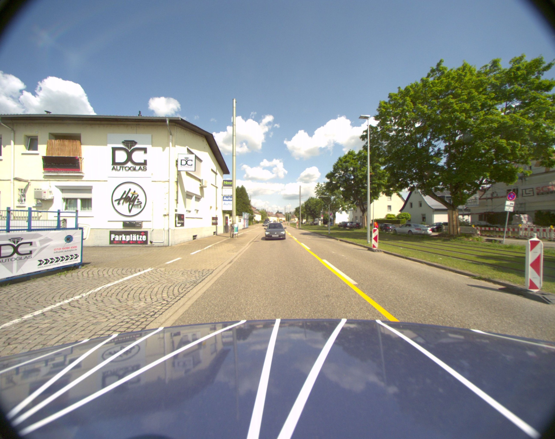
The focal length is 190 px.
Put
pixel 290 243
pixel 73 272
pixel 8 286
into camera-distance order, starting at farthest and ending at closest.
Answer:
pixel 290 243, pixel 73 272, pixel 8 286

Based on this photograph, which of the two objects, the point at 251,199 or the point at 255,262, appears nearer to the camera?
the point at 255,262

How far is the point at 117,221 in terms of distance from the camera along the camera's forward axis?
36.9 ft

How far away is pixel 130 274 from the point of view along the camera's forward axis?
603 centimetres

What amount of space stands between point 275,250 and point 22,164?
1526cm

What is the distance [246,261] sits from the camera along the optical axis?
8473 mm

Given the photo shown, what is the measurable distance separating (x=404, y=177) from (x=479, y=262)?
13316 millimetres

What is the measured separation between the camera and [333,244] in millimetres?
13668

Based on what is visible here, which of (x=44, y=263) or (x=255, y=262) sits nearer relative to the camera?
(x=44, y=263)

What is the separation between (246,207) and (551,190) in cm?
5918

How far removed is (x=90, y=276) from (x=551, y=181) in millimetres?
37720

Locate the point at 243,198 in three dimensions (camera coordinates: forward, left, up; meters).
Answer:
(65.32, 11.74, 7.73)

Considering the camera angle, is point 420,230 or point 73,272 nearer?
point 73,272

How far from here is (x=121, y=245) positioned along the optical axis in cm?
1120

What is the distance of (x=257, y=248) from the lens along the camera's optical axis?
41.3 feet

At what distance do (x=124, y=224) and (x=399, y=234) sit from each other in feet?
80.2

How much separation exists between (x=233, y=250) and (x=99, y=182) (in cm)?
862

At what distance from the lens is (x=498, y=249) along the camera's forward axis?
11256mm

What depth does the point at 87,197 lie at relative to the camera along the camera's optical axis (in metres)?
11.4

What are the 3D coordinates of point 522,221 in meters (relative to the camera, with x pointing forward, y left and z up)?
(19.80, -24.78, 0.05)

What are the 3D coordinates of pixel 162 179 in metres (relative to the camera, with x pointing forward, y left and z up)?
(11.31, 6.75, 2.46)

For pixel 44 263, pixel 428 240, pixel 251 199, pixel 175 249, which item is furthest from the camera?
pixel 251 199

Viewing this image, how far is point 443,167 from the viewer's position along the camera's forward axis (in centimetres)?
2075
